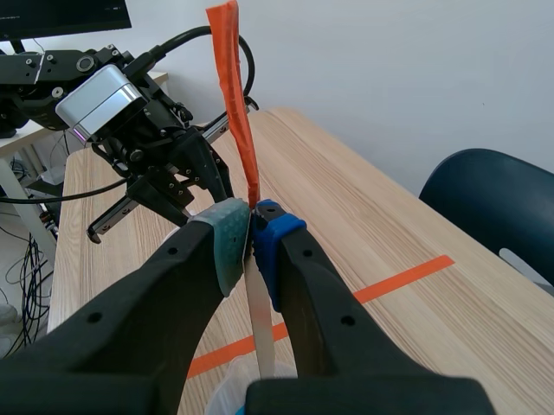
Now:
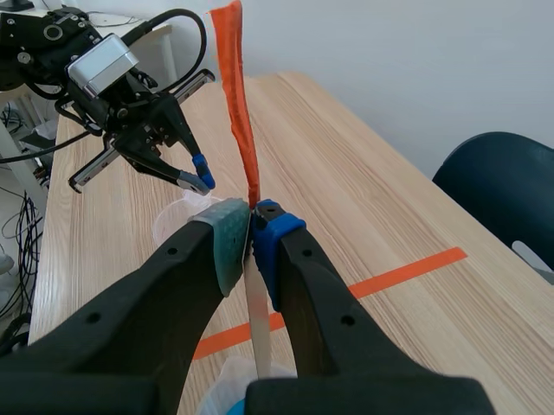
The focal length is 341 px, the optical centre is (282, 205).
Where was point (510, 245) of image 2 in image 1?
[497, 253]
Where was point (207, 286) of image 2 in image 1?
on the gripper
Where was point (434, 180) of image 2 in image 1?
[420, 197]
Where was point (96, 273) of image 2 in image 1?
hidden
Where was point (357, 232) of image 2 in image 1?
[349, 247]
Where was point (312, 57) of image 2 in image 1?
[301, 95]
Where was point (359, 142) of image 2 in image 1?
[348, 167]
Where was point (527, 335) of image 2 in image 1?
[515, 331]
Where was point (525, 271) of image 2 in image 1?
[510, 272]
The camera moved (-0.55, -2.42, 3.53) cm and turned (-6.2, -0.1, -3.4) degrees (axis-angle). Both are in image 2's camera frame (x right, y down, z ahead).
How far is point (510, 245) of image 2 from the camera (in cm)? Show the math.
In image 1: (497, 253)
Lens distortion: small
Corrected for the turn = (497, 253) rotated by (6.2, 0.1, 3.4) degrees = (493, 228)
Parallax in x = 493 - 510 = -17 px
Pixels from centre = 493 - 282 = 211 px
Depth = (focal length * move right - pixels from centre * move ahead) / parallax = (341 * (-0.55) - 211 * 3.53) / (-17) = (-187.55 - 744.83) / (-17) = -932.38 / (-17) = 54.8 cm
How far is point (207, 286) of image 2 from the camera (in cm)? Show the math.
In image 1: it moves with the camera, so can't triangulate
Depth ≈ 9.9 cm
